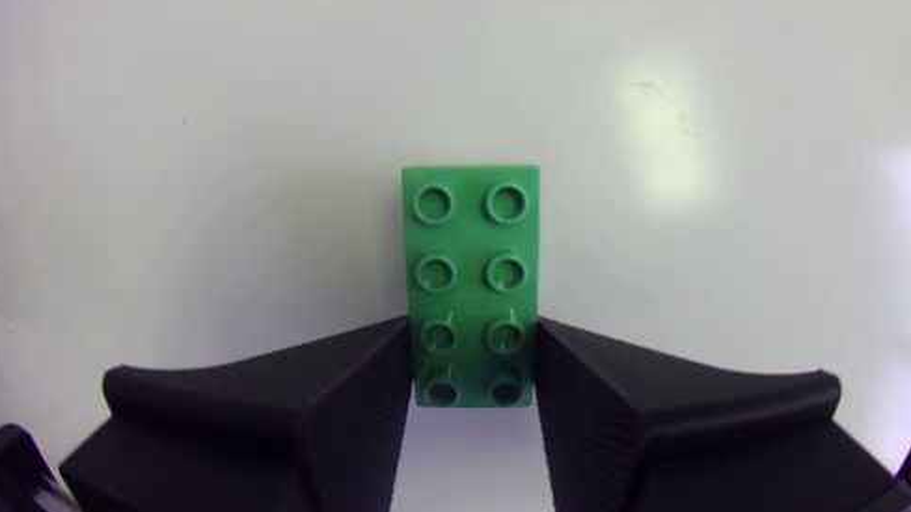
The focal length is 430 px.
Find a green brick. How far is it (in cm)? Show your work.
Location: (472, 215)
Opposite edges: (407, 286), (535, 286)
Size in the image = 535 − 407 = 128 px
Actual size ≈ 3.3 cm
Depth = focal length × actual size ÷ size in the image = 430 × 3.3 ÷ 128 = 11.1 cm
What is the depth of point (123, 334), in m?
0.145
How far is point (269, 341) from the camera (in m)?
0.137
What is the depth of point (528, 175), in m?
0.103
